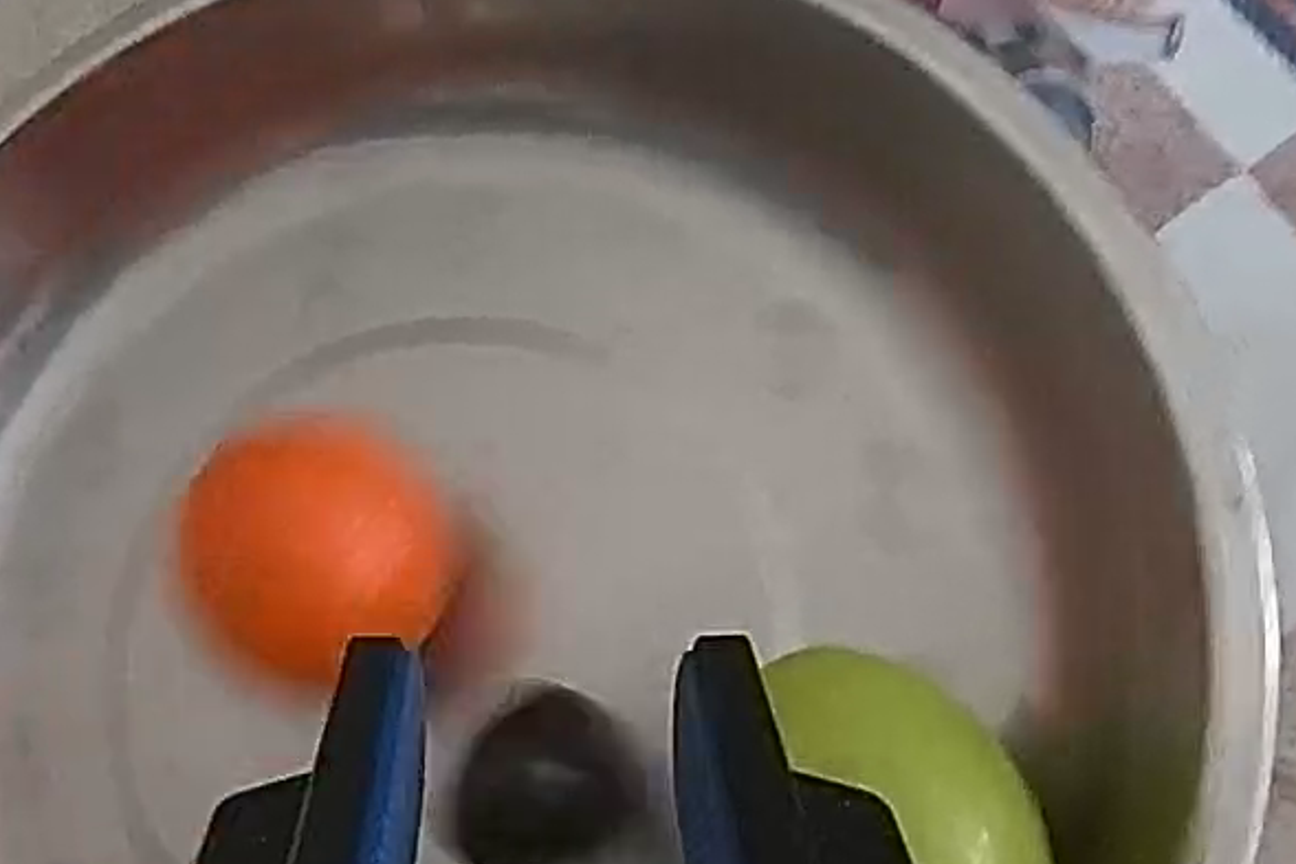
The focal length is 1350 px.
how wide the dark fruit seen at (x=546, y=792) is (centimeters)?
2.9 cm
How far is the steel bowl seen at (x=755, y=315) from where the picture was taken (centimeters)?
20.8 cm
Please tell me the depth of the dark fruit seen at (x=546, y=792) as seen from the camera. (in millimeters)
184 mm
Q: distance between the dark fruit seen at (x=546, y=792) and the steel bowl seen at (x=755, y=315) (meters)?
0.079 m
